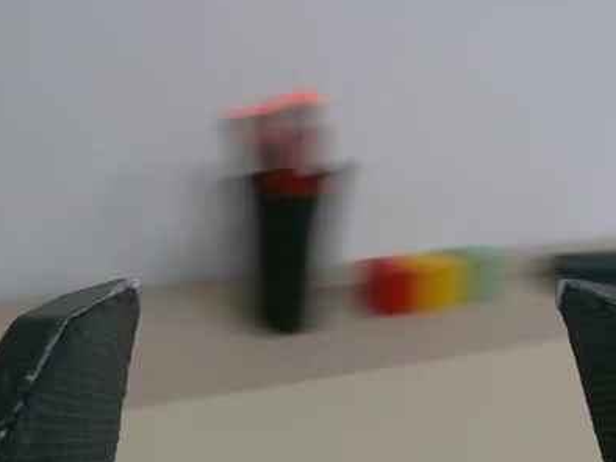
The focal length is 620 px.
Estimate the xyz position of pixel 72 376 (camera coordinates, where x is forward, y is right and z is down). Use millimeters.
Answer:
(72, -28, 18)

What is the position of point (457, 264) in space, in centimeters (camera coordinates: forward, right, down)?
(57.4, 13.9, 3.2)

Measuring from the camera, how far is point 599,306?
90 mm

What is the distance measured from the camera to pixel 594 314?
91mm

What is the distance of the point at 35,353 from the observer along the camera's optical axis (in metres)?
0.067

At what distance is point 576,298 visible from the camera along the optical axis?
0.098 m

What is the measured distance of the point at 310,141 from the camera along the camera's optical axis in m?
0.484

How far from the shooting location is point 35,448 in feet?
0.205

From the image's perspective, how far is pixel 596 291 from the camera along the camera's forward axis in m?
0.091

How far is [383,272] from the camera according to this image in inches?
21.83

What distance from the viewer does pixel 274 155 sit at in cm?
47.0

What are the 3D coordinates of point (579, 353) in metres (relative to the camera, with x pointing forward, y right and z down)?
(0.097, 0.043, 0.020)
